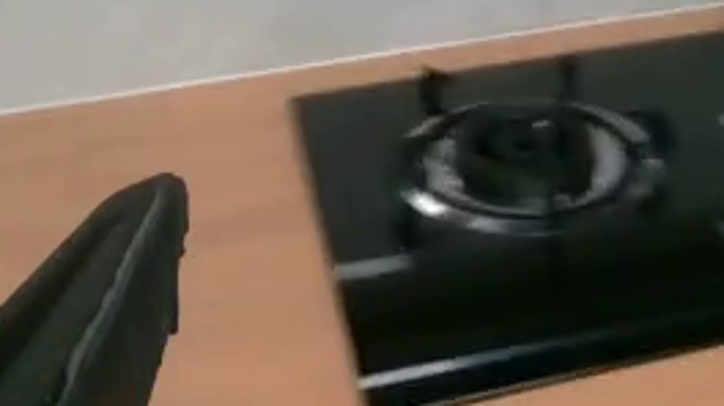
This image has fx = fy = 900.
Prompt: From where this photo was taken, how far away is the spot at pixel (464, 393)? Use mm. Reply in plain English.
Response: The spot at pixel (464, 393) sits 526 millimetres from the camera.

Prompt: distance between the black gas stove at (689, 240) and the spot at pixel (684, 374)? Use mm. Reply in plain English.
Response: The distance separating the black gas stove at (689, 240) and the spot at pixel (684, 374) is roughly 136 millimetres.

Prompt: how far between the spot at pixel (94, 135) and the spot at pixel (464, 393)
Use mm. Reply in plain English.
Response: The estimated distance from the spot at pixel (464, 393) to the spot at pixel (94, 135) is 429 millimetres.

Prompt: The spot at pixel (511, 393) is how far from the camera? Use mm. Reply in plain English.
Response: The camera is separated from the spot at pixel (511, 393) by 525 millimetres.

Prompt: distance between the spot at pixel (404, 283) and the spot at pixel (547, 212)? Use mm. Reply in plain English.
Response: The Euclidean distance from the spot at pixel (404, 283) to the spot at pixel (547, 212) measures 128 millimetres.

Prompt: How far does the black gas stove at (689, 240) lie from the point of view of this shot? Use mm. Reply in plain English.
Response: The photo places the black gas stove at (689, 240) at a depth of 627 millimetres.

